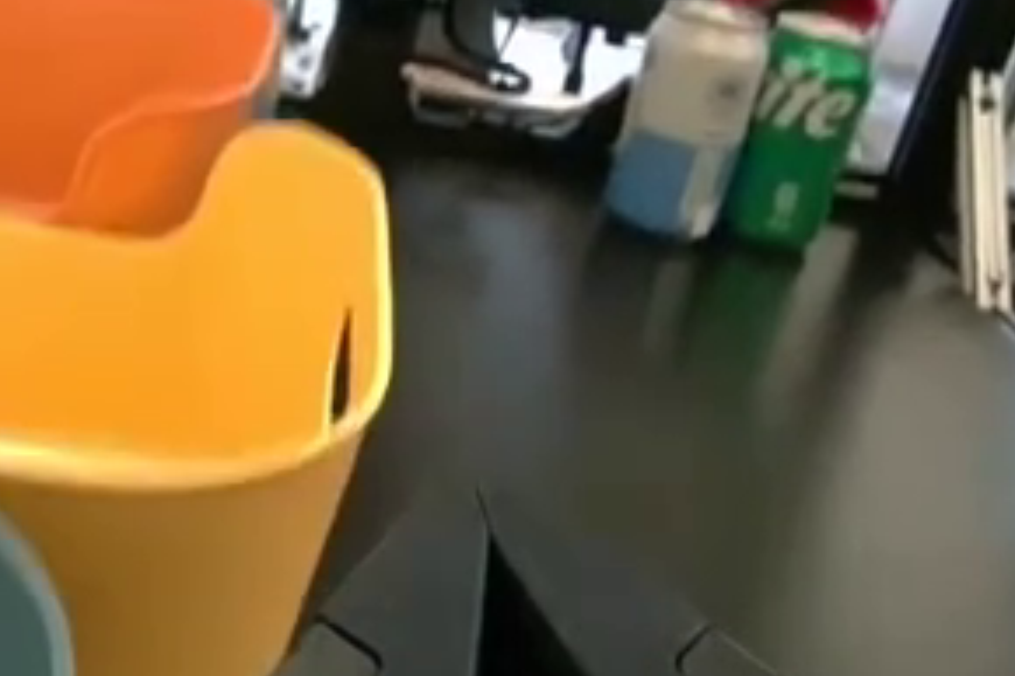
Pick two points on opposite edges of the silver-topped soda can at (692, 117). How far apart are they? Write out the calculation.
Physical size ≈ 6.2 cm
Opposite edges: (632, 100), (743, 132)
Size in the image = sqrt((743 - 632)^2 + (132 - 100)^2) = 116 px
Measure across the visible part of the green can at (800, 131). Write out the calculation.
Physical size ≈ 5.5 cm
Opposite edges: (752, 118), (850, 146)
Size in the image = sqrt((850 - 752)^2 + (146 - 118)^2) = 102 px
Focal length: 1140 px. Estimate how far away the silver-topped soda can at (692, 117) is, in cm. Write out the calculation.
Distance = focal length * physical size / size in the image = 1140 * 6.2 / 116 = 60.9 cm
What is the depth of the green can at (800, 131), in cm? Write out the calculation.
Distance = focal length * physical size / size in the image = 1140 * 5.5 / 102 = 61.5 cm
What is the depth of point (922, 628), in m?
0.344
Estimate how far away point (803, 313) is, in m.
0.534
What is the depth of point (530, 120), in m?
0.690
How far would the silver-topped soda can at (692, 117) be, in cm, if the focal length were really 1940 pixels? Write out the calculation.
Distance = focal length * physical size / size in the image = 1940 * 6.2 / 116 = 103.7 cm
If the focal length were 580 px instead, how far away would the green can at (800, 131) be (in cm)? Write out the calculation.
Distance = focal length * physical size / size in the image = 580 * 5.5 / 102 = 31.3 cm
